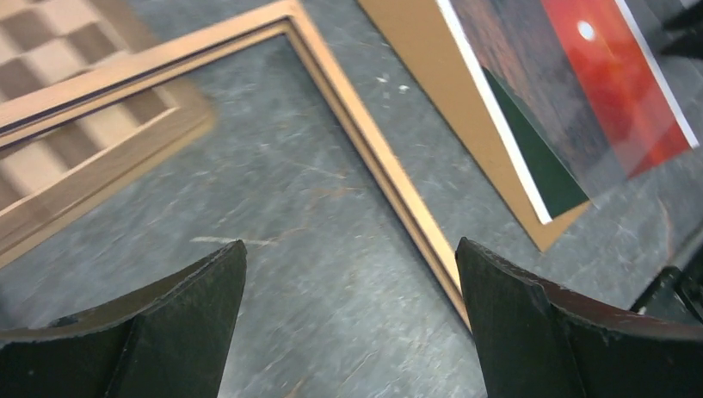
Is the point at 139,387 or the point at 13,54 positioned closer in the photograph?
the point at 139,387

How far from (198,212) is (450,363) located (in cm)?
26.8

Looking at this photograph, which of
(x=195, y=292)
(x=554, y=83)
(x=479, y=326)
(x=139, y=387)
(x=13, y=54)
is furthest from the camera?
(x=554, y=83)

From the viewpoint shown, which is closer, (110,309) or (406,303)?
(110,309)

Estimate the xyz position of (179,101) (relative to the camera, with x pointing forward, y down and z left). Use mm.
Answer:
(308, -80, 142)

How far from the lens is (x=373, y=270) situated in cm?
34.7

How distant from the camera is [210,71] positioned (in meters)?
0.345

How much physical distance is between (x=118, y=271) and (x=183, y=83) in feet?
0.526

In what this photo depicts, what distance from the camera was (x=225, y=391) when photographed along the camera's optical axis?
295mm

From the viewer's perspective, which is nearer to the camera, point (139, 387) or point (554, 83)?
point (139, 387)

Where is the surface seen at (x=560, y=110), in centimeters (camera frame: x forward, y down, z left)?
(44.7, -10.7, -25.4)

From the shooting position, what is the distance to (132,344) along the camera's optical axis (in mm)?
73

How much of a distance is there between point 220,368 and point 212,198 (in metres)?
0.224

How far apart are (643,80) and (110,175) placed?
635 millimetres

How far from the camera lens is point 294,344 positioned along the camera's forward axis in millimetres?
316

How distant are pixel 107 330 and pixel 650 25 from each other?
720mm

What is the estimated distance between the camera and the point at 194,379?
10.0cm

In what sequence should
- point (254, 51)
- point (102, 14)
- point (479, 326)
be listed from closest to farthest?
point (479, 326), point (102, 14), point (254, 51)

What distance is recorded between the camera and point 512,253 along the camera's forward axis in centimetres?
39.2

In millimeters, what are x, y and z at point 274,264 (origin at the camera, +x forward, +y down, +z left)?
(325, 57, 67)

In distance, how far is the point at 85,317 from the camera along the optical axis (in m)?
0.077

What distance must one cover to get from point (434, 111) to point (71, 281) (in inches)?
14.21

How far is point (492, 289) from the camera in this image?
11.2 centimetres
